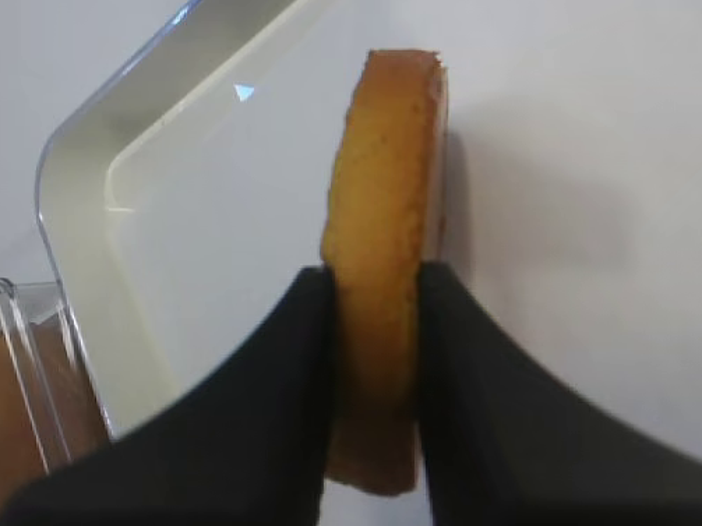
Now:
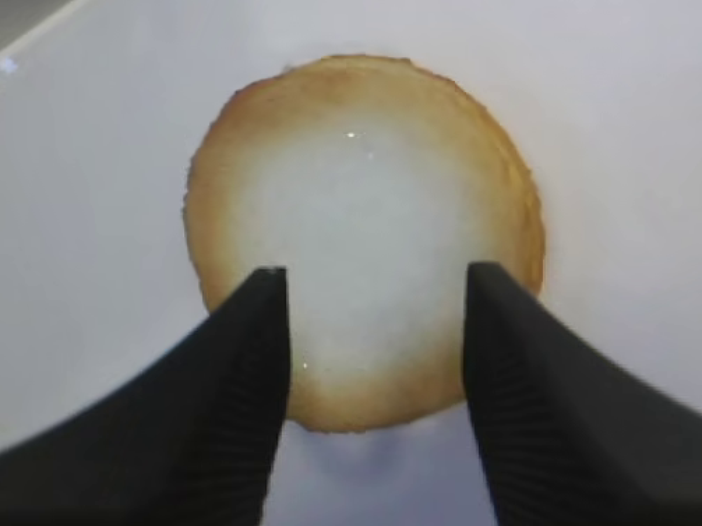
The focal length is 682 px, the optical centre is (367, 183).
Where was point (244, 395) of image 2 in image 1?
on the gripper
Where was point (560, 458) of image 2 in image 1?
on the gripper
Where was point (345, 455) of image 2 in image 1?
hidden
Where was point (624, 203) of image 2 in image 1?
out of view
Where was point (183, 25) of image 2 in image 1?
[379, 32]
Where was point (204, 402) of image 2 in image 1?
on the gripper
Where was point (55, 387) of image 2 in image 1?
hidden
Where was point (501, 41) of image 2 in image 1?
out of view
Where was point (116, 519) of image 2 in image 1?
on the gripper
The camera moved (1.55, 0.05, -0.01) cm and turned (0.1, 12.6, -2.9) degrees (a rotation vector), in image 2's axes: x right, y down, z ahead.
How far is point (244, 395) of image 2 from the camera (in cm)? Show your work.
In image 1: it moves with the camera, so can't triangulate
Depth ≈ 8.9 cm
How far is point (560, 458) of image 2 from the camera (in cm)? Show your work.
In image 1: it moves with the camera, so can't triangulate
Depth ≈ 6.8 cm
